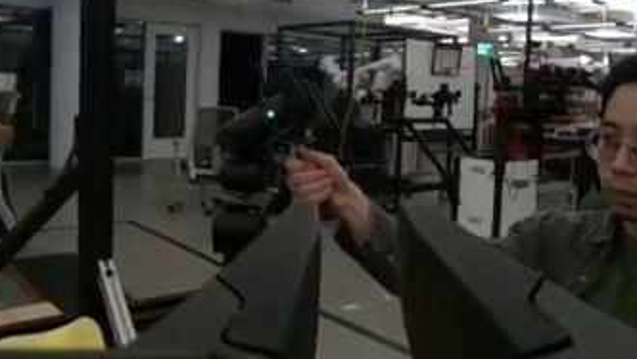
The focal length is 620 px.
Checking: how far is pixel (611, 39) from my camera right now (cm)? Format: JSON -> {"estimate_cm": 507}
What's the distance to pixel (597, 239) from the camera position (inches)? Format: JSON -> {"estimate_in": 31}
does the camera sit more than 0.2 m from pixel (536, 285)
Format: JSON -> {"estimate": false}
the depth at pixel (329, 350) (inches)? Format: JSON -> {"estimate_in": 121}
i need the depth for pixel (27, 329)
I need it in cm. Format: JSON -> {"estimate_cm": 81}
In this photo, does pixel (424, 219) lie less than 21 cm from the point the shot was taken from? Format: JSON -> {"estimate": true}
